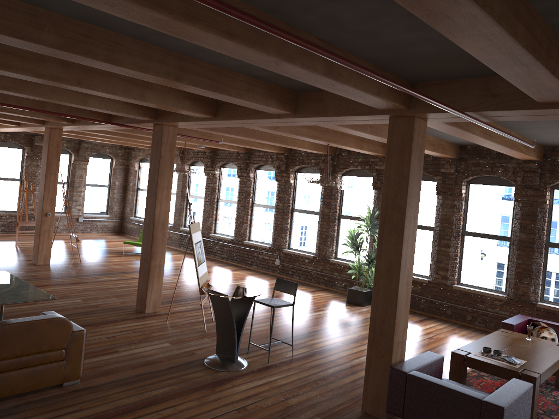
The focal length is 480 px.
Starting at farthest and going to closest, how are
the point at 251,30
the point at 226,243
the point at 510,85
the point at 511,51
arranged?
the point at 226,243, the point at 510,85, the point at 251,30, the point at 511,51

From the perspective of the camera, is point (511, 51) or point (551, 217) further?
point (551, 217)

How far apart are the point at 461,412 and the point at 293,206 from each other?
835cm

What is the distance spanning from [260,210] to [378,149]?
4350mm

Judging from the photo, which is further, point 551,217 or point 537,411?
point 551,217

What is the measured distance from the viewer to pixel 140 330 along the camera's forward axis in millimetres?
6946

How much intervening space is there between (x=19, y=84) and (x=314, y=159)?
22.9 ft

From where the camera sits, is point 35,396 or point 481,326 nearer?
point 35,396

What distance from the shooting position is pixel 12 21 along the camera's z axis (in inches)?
135

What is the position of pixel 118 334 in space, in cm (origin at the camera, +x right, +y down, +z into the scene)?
(-223, 204, 669)

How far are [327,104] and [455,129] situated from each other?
62.5 inches

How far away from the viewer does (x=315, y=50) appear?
2.69 metres

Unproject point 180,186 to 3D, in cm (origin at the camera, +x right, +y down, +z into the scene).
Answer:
(-313, -3, 1536)

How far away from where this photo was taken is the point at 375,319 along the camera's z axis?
4.99 metres

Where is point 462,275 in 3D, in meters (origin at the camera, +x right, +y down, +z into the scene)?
(3.55, 1.71, 9.36)

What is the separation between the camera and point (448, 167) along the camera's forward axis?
929cm

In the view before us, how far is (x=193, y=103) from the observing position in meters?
6.43

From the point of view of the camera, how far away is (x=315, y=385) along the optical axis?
5.59 metres

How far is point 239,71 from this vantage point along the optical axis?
4.98 metres

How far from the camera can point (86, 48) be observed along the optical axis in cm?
384

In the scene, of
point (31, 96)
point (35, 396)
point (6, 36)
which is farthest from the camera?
point (31, 96)

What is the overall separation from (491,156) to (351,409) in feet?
19.0

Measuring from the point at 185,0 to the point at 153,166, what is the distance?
544cm
